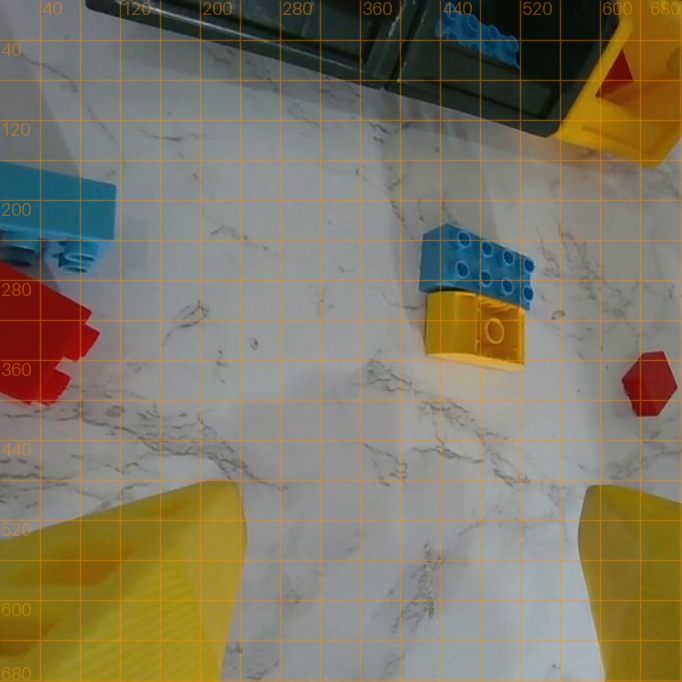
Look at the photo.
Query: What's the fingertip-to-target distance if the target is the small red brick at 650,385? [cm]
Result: About 32.8 cm straight-line.
